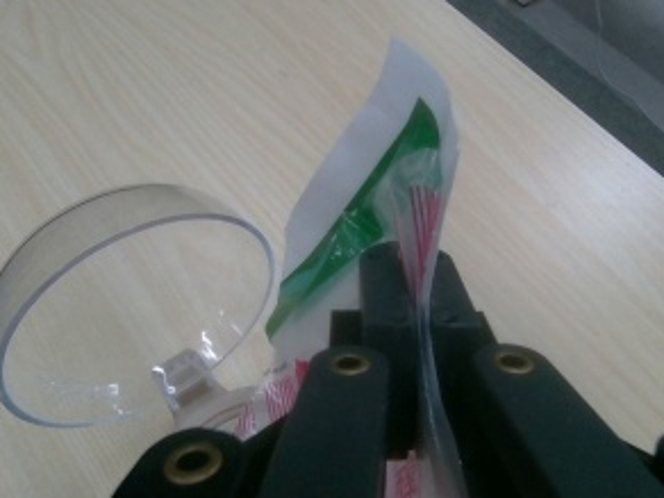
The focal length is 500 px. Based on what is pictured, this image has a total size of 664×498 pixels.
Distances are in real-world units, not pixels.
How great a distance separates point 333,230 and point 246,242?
0.181m

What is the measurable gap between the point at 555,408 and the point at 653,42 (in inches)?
79.48

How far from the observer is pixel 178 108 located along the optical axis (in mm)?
371

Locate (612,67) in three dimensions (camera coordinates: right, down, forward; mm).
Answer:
(892, -578, 1520)

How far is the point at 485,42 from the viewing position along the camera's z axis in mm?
463

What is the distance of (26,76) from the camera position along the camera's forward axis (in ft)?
1.204

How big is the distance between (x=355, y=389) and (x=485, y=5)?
1789mm

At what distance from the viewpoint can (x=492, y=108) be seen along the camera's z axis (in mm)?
418

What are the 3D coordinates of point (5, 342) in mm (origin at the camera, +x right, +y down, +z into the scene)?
(-71, 20, 111)

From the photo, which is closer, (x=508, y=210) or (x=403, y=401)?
(x=403, y=401)

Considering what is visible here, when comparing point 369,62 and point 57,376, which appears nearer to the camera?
point 57,376

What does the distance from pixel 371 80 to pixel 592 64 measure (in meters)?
1.418

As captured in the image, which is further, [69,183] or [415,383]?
[69,183]

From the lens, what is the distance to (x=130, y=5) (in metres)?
0.419

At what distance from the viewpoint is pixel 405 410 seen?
0.260ft

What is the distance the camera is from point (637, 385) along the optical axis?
30.7 centimetres

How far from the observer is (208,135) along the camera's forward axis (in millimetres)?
363

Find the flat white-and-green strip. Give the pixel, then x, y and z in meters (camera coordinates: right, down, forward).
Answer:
(374, 189), at (0.011, -0.016, 0.133)
